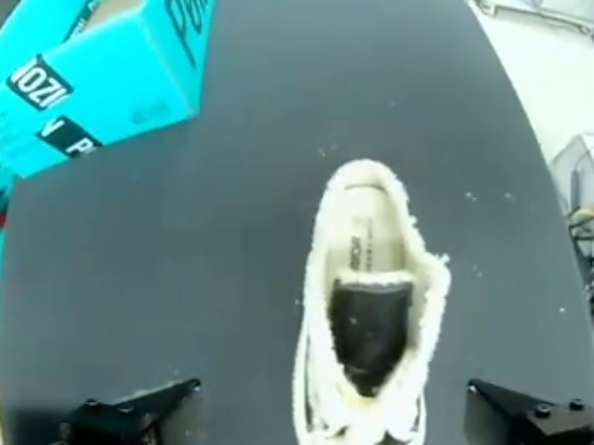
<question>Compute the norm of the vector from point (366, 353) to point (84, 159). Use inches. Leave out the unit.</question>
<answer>15.3</answer>
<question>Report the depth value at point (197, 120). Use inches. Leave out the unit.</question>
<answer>15.0</answer>
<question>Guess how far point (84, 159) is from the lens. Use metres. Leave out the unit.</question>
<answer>0.386</answer>
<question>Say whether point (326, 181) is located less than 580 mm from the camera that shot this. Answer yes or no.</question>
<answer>yes</answer>
